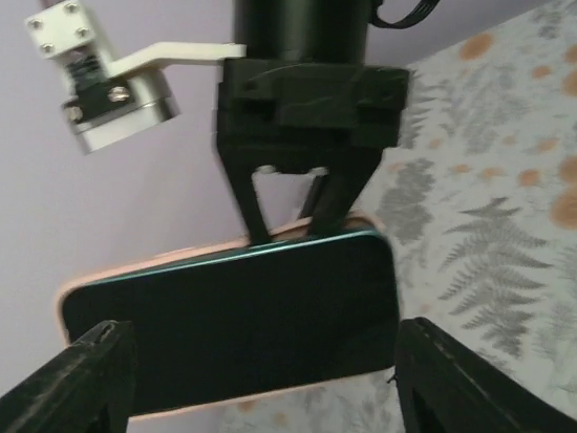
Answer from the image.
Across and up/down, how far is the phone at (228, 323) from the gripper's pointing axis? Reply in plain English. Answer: The gripper should go 0.014 m left and 0.069 m down.
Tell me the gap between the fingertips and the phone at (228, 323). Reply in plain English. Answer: I'd put it at 0.107 m.
